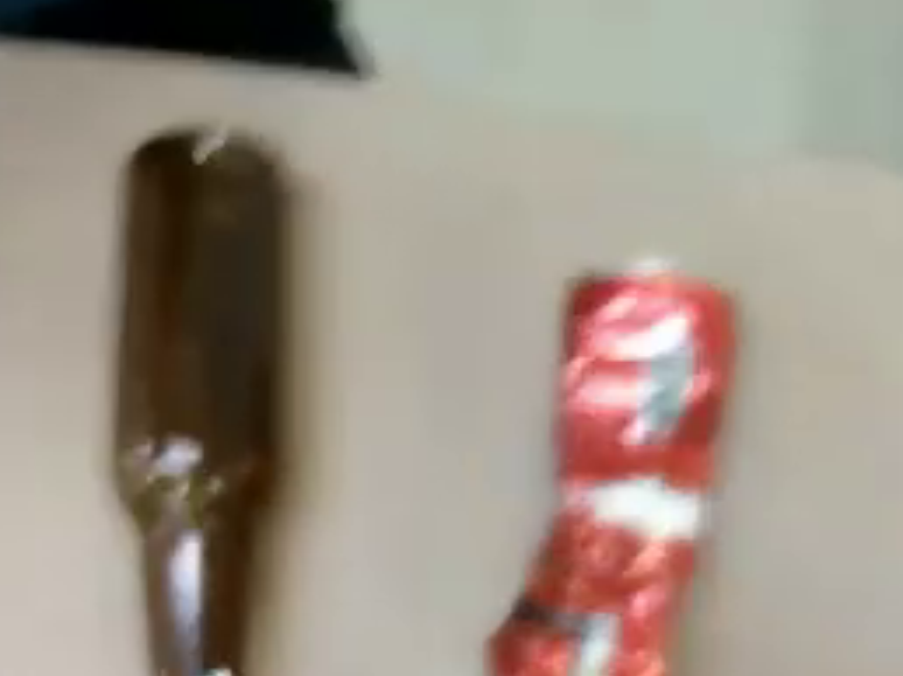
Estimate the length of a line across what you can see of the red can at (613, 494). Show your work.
Real span ≈ 4.3 cm
Edges: (559, 483), (710, 516)
Span in pixels = sqrt((710 - 559)^2 + (516 - 483)^2) = 155 px
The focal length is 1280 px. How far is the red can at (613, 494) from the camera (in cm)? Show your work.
Distance = focal length * real span / span in pixels = 1280 * 4.3 / 155 = 35.5 cm
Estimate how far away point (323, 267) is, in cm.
40.9
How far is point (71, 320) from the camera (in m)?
0.412
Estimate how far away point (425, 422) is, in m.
0.395
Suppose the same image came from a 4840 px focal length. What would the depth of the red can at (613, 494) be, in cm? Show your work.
Distance = focal length * real span / span in pixels = 4840 * 4.3 / 155 = 134.3 cm
